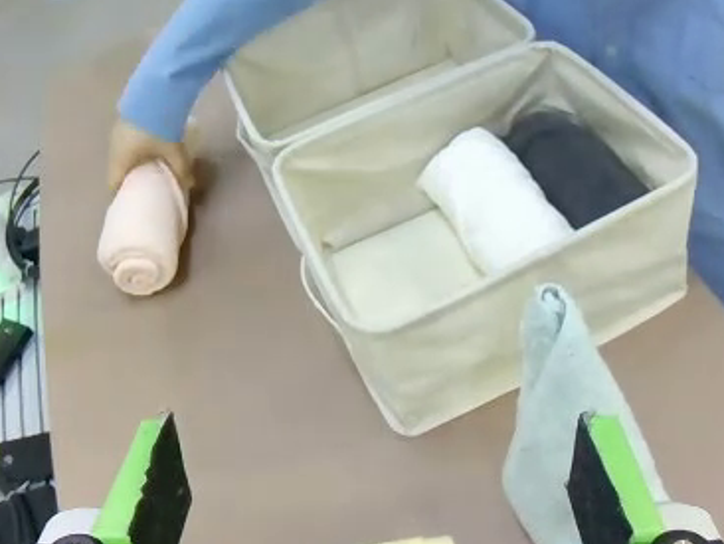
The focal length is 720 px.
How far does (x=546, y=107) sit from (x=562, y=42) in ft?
0.217

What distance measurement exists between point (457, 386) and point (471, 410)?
4.4 centimetres

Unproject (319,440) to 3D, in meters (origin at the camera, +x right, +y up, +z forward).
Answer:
(-0.034, -0.137, 0.574)

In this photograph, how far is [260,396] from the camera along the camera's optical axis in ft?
2.012

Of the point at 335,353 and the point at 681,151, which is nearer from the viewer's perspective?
the point at 681,151

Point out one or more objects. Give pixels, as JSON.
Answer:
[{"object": "grey-green cone", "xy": [562, 420]}]

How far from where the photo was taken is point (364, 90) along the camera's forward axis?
0.829 metres

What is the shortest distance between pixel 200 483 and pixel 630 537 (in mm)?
523

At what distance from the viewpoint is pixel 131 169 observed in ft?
2.420

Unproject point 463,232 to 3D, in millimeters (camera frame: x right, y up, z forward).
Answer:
(84, 32, 588)

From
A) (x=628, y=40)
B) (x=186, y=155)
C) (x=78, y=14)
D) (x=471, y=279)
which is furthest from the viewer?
(x=78, y=14)

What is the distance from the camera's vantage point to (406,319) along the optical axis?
451mm

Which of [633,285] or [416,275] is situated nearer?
[633,285]

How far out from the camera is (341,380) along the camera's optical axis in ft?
1.981

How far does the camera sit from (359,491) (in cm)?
53.8

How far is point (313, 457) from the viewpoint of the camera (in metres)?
0.564

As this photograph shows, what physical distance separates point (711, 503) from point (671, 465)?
0.043m

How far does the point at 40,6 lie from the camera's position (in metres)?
3.490
